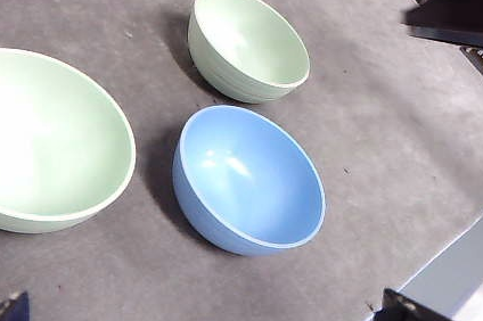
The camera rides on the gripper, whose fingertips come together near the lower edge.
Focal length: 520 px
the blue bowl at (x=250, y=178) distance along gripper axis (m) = 0.34
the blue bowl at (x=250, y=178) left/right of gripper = right
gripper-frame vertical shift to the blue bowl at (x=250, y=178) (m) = 0.07 down
